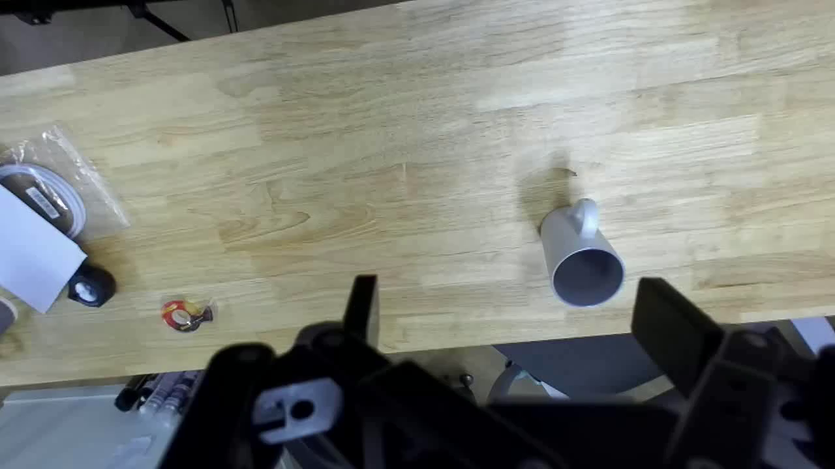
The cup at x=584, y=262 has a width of 7.4 cm.
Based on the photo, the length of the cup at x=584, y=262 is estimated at 13.5 cm.
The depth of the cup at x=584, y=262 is 64.3 cm.
